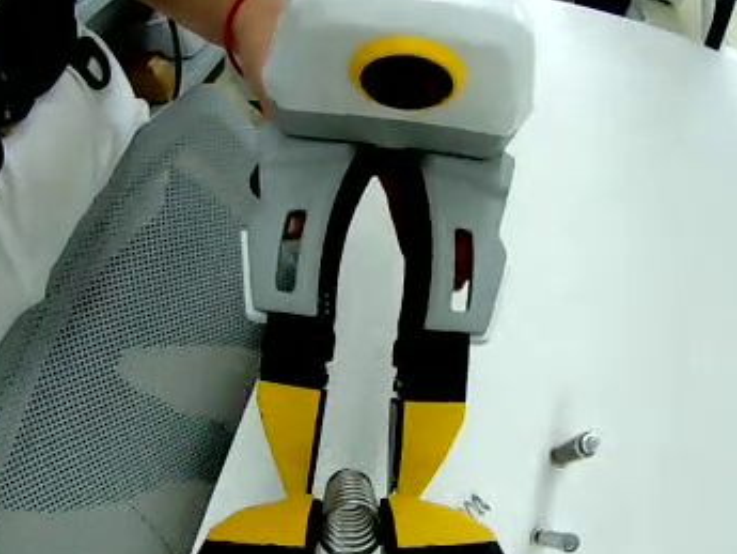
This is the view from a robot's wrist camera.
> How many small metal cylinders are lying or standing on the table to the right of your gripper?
There are two small metal cylinders.
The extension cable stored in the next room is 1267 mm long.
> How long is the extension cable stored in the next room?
The extension cable is 1267 mm long.
> Taking depth into account, what's the distance between point (150, 332) and point (92, 478)? Give it in inches. Answer in JSON.
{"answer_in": 4.4}
> Of the spring at (347, 514) and point (150, 332), which is a longer way from the camera? Answer in JSON.
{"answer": "point (150, 332)"}
> What's the length of the vector from point (218, 330) to the spring at (347, 514)? Give it in inches. Answer in JSON.
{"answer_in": 9.7}
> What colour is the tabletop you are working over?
White
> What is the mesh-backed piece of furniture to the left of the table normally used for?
It is a chair, normally used for sitting on.
